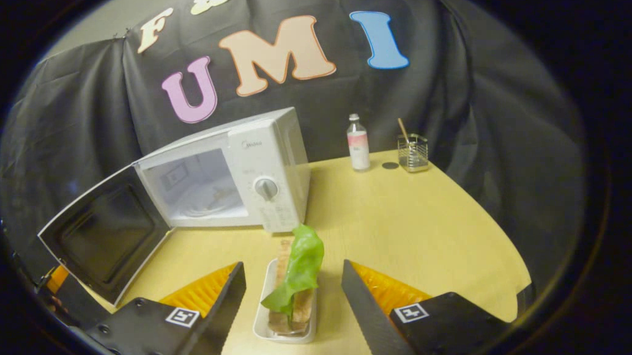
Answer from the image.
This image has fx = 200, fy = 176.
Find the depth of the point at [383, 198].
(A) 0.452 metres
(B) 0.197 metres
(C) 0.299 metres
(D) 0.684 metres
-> (A) 0.452 metres
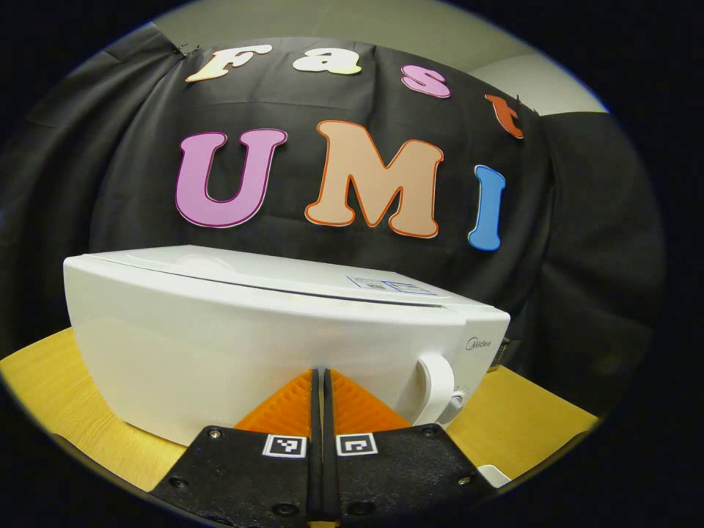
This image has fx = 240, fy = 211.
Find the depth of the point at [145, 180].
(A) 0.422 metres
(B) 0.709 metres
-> (A) 0.422 metres
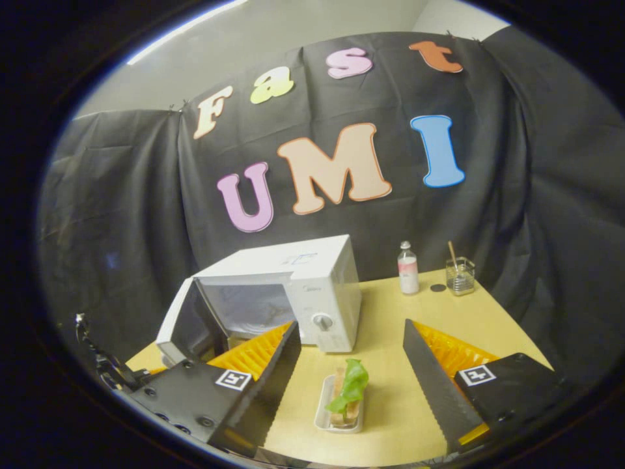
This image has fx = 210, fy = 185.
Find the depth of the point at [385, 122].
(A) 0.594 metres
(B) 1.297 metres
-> (A) 0.594 metres
